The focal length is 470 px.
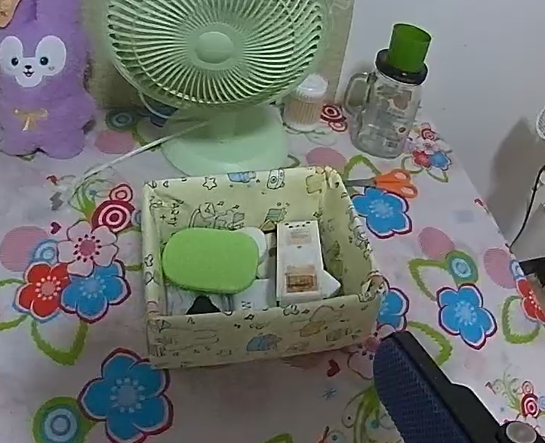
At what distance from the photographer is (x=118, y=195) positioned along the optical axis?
54.1cm

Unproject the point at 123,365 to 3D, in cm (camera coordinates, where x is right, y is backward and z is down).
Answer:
(-13.4, -40.2, 13.6)

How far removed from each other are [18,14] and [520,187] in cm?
115.7

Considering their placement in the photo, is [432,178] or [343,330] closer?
[343,330]

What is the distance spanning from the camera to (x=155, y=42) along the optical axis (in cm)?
38.9

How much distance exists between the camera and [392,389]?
102mm

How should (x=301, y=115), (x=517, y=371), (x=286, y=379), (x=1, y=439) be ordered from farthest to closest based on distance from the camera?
(x=301, y=115) → (x=517, y=371) → (x=286, y=379) → (x=1, y=439)

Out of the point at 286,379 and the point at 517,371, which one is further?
the point at 517,371

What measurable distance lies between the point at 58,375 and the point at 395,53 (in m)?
0.535

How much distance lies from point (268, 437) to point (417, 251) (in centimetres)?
29.0

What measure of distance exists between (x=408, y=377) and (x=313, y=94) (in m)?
0.574

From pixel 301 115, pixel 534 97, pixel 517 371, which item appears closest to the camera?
pixel 517 371

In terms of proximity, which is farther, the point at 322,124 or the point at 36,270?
the point at 322,124

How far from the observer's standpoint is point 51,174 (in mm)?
547

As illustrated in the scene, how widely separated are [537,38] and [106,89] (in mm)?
793

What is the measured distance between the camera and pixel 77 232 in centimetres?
49.4

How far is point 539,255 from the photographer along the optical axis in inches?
57.08

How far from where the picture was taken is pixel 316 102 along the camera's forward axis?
2.106 feet

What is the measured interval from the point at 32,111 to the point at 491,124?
85.6 cm

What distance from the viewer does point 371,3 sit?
629mm

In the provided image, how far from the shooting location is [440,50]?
723mm

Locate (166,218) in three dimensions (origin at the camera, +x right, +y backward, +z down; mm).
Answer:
(-107, -459, -3)

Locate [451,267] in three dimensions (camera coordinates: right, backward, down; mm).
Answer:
(224, -543, 58)
